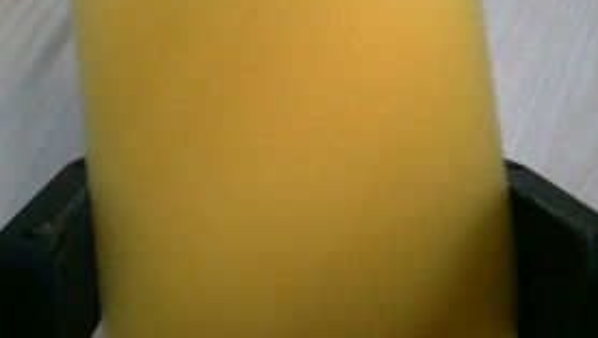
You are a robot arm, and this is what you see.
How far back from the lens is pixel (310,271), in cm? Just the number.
7.4
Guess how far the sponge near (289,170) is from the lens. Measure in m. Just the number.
0.072
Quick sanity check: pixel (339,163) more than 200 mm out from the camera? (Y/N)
N
